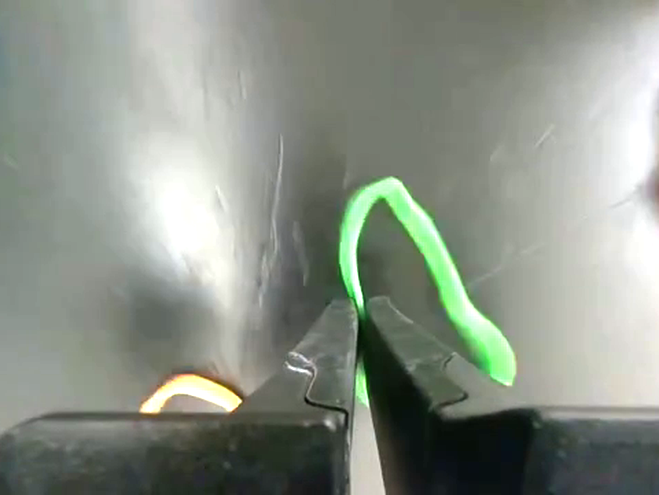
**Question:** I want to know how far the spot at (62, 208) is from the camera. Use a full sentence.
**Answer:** Along the camera's viewing axis, the spot at (62, 208) is 12.3 cm out.

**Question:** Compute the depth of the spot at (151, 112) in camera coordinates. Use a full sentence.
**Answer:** The spot at (151, 112) appears at a camera distance of 12.4 cm.

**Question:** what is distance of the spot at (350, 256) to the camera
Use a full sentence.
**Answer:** In camera coordinates, the spot at (350, 256) has a depth of 12.2 cm.

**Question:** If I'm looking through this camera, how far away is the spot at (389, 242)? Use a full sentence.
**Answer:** In this image, the depth of the spot at (389, 242) is roughly 12.7 cm.

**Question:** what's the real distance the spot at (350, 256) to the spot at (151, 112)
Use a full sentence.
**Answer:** A straight line from the spot at (350, 256) to the spot at (151, 112) would be 6.9 cm long.

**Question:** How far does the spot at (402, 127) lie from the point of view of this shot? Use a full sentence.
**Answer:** Measured from the camera, the spot at (402, 127) is 13.0 cm away.

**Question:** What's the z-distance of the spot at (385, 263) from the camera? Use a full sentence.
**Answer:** Along the camera's viewing axis, the spot at (385, 263) is 12.8 cm out.

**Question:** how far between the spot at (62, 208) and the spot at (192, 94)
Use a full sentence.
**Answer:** The straight-line distance between the spot at (62, 208) and the spot at (192, 94) is 4.8 cm.

